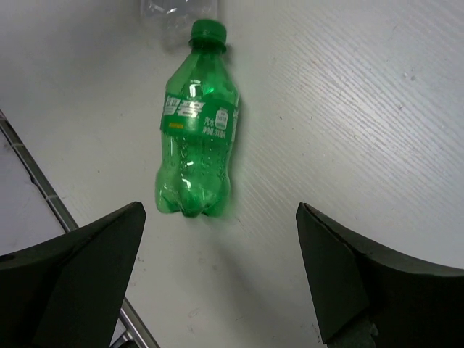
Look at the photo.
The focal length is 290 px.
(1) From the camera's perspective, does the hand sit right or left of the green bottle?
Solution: right
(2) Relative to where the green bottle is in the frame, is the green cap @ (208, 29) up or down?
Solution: up
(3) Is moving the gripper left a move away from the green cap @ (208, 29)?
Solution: no
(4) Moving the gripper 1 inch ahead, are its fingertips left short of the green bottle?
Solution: yes
